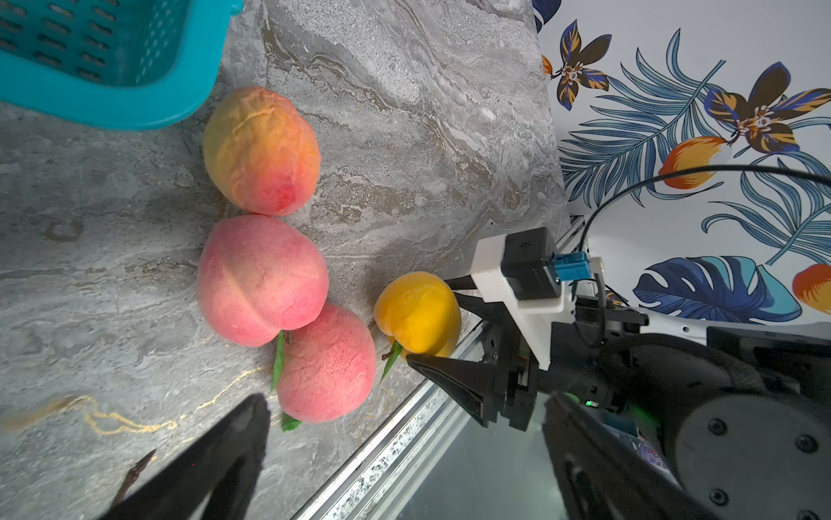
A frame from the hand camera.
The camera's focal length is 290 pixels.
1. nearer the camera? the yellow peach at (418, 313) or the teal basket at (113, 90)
teal basket
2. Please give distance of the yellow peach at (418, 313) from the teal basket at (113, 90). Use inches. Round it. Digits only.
8
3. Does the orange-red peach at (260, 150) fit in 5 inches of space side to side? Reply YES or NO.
YES
